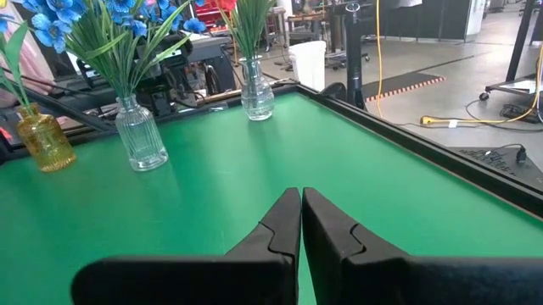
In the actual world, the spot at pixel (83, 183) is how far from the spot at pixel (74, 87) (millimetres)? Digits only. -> 588
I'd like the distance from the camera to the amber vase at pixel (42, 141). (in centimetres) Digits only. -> 51.2
